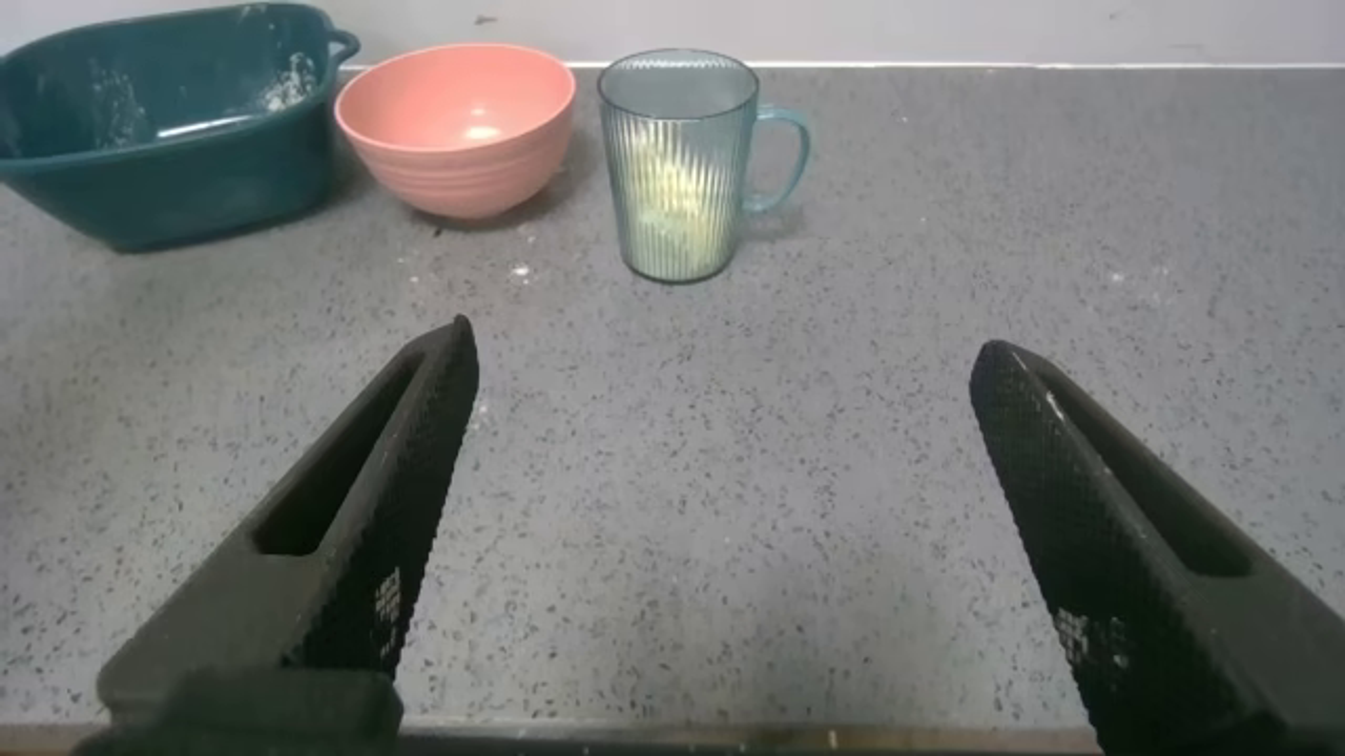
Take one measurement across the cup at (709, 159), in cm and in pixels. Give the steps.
Actual span ≈ 12.2 cm
Edges: (693, 50), (726, 264)
Apparent span = √((726 - 693)² + (264 - 50)²) = 217 px
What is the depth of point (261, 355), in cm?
37.1
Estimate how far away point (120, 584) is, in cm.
28.0
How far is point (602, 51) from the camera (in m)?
0.614
